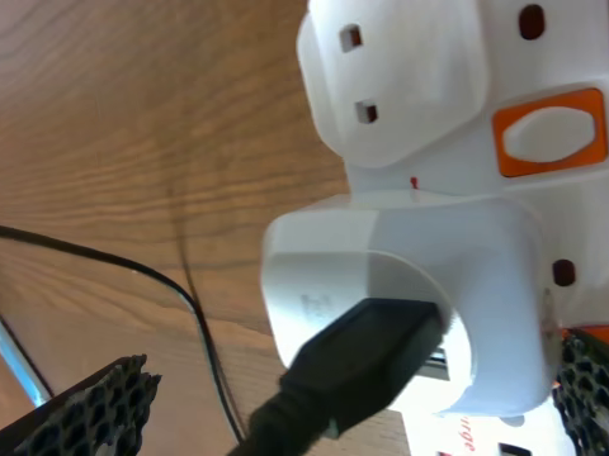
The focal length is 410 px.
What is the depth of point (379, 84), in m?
0.099
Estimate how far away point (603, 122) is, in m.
0.084
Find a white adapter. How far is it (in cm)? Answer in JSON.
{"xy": [461, 88], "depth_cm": 8.9}
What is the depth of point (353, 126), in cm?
10.7
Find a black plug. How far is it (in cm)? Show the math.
Location: (359, 360)
Edges: (306, 344), (363, 420)
Size in the image = √((363 - 306)² + (420 - 344)²) = 95 px
Real size ≈ 1.5 cm
Distance from the camera = focal length · real size / size in the image = 410 · 1.5 / 95 = 6.5 cm
